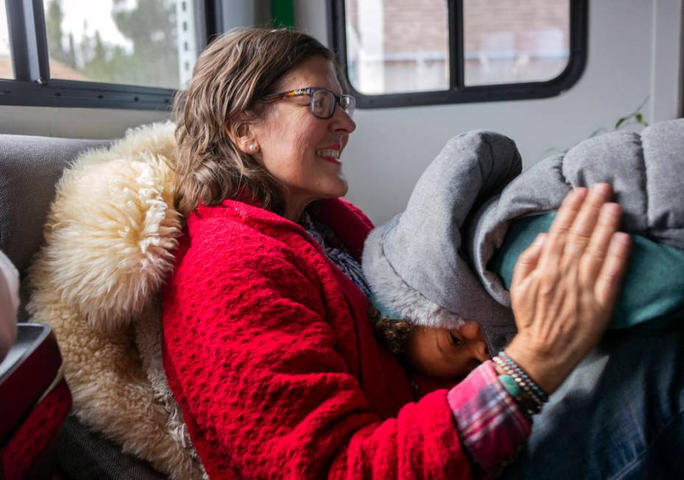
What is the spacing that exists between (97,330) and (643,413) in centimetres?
91

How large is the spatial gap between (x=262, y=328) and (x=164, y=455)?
35 cm

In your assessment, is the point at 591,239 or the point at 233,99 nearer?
the point at 591,239

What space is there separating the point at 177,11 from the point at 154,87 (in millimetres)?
618

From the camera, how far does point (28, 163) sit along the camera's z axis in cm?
106

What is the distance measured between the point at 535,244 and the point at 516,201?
0.23ft

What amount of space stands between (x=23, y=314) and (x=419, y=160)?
7.34 feet

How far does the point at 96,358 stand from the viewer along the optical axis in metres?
1.02

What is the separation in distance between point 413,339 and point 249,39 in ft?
2.59

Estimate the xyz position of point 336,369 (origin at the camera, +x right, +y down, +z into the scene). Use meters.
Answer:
(-0.01, 0.20, 0.88)

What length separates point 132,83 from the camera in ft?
7.13

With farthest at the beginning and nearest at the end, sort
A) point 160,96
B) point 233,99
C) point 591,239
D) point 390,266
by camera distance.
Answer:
point 160,96, point 233,99, point 390,266, point 591,239

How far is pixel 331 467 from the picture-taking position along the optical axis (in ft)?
2.54

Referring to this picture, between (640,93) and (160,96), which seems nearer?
(160,96)

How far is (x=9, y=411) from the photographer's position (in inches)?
21.5

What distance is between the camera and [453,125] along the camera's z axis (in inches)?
114

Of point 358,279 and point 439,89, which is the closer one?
point 358,279

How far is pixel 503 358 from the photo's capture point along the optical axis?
80 cm

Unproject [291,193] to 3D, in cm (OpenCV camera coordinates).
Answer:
(-12, -11, 137)

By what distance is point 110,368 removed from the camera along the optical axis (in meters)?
1.03

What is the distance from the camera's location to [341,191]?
1356mm

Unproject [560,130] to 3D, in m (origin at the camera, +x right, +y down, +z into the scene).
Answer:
(1.11, -0.55, 2.85)

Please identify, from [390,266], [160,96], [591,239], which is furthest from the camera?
[160,96]
